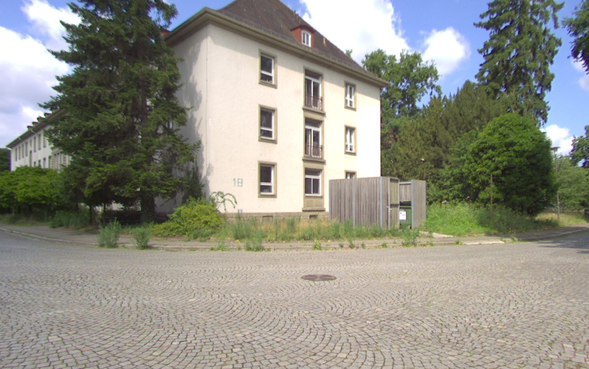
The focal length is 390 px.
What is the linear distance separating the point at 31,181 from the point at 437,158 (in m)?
34.6

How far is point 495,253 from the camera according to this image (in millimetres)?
11386

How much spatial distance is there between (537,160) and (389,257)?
52.3ft

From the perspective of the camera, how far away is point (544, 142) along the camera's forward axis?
2243cm

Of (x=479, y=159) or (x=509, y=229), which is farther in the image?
(x=479, y=159)

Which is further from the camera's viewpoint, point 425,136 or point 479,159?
point 425,136

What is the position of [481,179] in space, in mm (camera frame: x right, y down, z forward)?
(11651, -332, 23509)

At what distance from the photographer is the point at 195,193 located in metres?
21.1

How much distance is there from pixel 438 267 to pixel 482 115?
25.2 meters

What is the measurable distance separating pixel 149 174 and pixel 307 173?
45.7 ft

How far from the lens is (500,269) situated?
8.67 meters

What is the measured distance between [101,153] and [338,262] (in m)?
13.6

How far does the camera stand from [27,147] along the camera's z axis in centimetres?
6073

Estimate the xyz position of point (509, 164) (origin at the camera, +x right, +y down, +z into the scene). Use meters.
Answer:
(12.69, -1.14, 22.24)

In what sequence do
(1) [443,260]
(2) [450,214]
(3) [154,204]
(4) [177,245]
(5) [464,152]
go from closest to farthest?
(1) [443,260]
(4) [177,245]
(2) [450,214]
(3) [154,204]
(5) [464,152]

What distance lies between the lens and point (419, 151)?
3295 cm

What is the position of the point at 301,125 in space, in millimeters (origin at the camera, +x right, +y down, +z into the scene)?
(525, -3980, 27326)

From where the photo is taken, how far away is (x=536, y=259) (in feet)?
32.4

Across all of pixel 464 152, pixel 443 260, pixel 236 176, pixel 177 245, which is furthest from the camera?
pixel 464 152

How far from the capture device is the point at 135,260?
11151 mm

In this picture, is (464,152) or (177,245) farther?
(464,152)

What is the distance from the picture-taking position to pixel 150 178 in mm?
19013

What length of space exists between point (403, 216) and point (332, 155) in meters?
10.7
